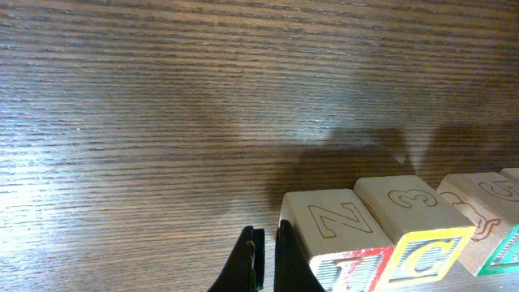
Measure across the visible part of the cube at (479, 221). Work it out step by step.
Actual size ≈ 4.1 cm
Edges: (477, 173), (483, 275)
Size in the image = √((483 - 477)² + (275 - 173)²) = 102 px
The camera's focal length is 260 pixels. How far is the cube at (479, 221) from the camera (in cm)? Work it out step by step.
Distance from the camera = focal length × actual size / size in the image = 260 × 4.1 / 102 = 10.5 cm
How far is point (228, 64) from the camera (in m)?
0.076
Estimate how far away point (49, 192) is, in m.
0.085
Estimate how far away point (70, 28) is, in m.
0.065
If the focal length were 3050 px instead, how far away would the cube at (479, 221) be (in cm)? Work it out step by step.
Distance from the camera = focal length × actual size / size in the image = 3050 × 4.1 / 102 = 122.6 cm
